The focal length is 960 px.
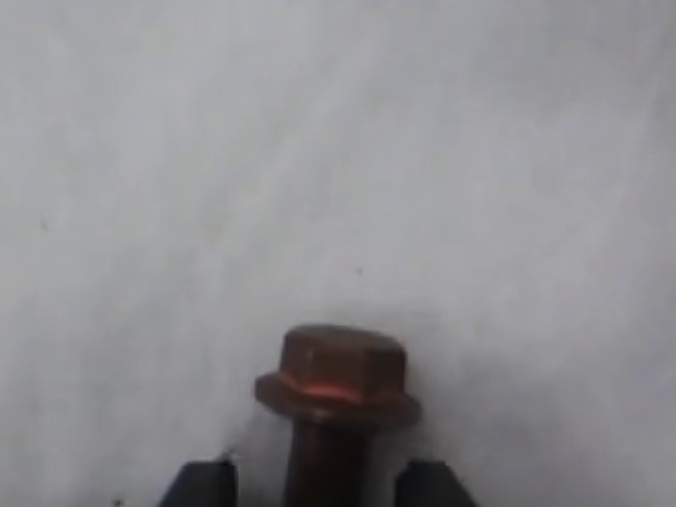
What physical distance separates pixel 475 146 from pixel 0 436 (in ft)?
0.242

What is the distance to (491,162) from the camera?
130 millimetres

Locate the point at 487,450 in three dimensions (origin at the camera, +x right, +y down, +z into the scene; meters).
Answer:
(0.020, 0.026, 0.130)

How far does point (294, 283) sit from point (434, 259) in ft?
0.062

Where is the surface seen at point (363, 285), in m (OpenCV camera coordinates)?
(0.003, 0.004, 0.129)

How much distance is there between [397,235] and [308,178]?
0.014 metres

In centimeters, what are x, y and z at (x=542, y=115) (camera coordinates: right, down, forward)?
(2.7, -1.8, 13.0)

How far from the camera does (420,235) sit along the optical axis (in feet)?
0.425

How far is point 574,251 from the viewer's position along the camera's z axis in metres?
0.130

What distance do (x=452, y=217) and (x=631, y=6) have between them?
0.037 metres

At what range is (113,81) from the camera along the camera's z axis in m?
0.128

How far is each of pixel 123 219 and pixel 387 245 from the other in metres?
0.035

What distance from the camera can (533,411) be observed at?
0.427 feet

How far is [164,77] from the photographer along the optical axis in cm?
12.8

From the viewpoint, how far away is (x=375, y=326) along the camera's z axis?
129mm

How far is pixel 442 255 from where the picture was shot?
130 millimetres

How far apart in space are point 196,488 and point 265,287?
0.107 feet

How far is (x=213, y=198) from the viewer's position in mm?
129
